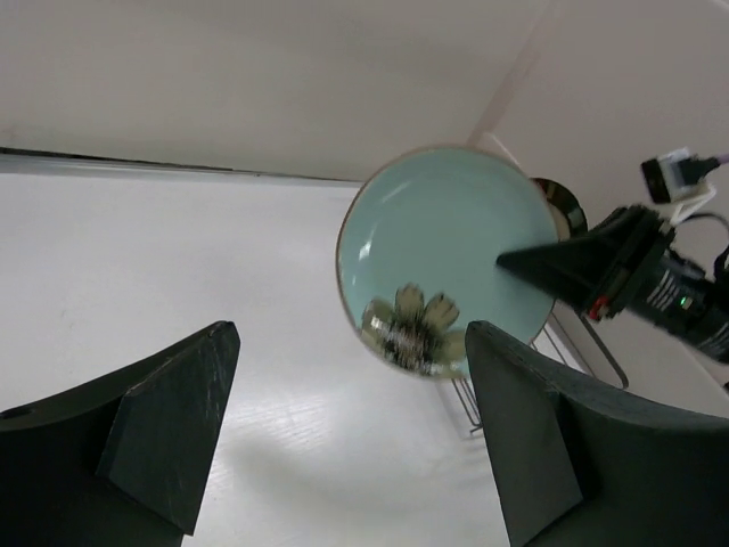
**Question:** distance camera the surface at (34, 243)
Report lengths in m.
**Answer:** 0.479 metres.

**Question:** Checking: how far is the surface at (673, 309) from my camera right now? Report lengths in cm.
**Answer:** 34.4 centimetres.

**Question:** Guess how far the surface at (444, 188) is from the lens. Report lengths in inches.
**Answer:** 14.6 inches.

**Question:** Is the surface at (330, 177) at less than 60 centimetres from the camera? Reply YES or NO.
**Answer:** NO.

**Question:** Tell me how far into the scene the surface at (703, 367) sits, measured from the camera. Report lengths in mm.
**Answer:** 686 millimetres.

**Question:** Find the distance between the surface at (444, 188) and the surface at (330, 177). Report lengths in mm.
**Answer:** 518 millimetres.

